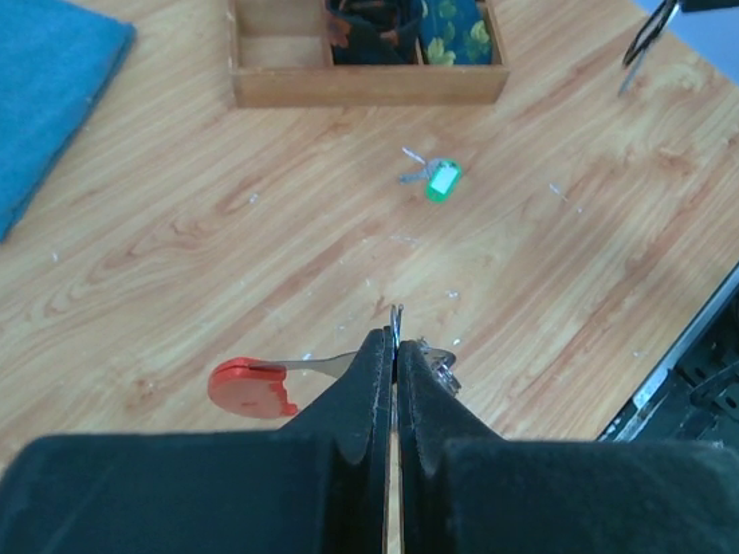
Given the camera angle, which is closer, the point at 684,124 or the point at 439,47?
the point at 439,47

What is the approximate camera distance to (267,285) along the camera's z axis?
44.5cm

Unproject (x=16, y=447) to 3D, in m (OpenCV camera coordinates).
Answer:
(-0.251, 0.122, 0.381)

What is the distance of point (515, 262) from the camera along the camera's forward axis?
47.5cm

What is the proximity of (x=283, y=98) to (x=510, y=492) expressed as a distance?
1.673 ft

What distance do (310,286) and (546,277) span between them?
0.701 ft

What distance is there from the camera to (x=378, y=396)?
9.8 centimetres

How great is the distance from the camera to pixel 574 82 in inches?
22.26

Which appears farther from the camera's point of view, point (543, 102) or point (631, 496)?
point (543, 102)

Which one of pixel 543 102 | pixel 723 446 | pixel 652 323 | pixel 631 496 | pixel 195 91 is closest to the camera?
pixel 631 496

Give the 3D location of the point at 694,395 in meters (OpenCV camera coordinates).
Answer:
(0.284, 0.103, 0.439)

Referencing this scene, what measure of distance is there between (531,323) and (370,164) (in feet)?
0.687

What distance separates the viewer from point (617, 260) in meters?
0.486

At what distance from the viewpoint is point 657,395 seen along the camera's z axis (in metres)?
0.442

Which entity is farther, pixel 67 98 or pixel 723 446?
pixel 67 98

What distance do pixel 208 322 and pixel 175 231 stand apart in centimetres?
8.8

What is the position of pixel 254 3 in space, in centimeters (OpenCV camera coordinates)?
(-10.9, -26.0, 50.5)

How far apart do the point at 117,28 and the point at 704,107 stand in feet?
2.032

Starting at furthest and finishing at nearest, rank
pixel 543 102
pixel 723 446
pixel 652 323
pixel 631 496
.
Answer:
pixel 543 102, pixel 652 323, pixel 723 446, pixel 631 496

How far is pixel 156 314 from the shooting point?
0.426m

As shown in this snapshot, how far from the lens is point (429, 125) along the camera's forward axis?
1.716 ft

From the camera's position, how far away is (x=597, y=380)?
1.445ft

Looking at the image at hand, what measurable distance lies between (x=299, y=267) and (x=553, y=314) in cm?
22.7
